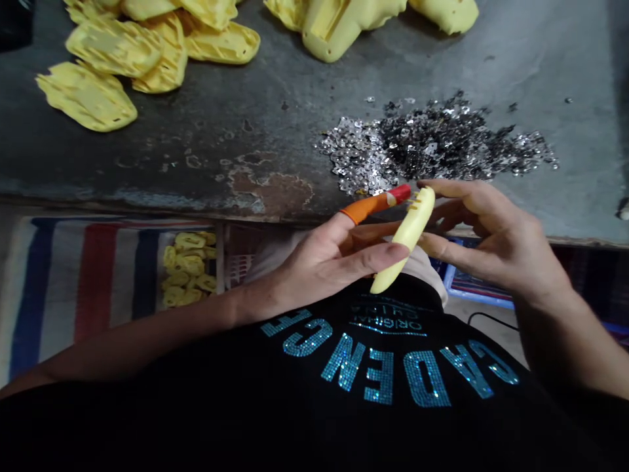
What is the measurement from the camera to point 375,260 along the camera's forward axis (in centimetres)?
13.3

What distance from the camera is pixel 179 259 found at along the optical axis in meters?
1.00

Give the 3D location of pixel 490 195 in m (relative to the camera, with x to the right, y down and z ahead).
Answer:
(0.121, -0.038, 0.127)

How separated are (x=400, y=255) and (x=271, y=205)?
0.18 metres

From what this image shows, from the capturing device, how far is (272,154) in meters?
0.26

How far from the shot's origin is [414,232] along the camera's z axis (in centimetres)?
14.0

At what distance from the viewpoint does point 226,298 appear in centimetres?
18.5

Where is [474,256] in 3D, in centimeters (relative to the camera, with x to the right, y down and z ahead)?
(11.7, 2.0, 13.6)

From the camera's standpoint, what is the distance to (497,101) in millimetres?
232

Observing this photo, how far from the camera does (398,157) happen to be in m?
0.23

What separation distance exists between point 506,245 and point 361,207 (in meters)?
0.11

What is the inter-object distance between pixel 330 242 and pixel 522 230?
0.434ft

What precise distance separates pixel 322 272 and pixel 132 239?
3.295 ft

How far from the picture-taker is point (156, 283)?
1.01 m

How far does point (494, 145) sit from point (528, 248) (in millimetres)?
206

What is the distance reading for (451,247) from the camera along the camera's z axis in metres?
0.14

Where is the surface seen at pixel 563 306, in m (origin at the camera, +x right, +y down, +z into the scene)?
(0.180, 0.069, 0.123)
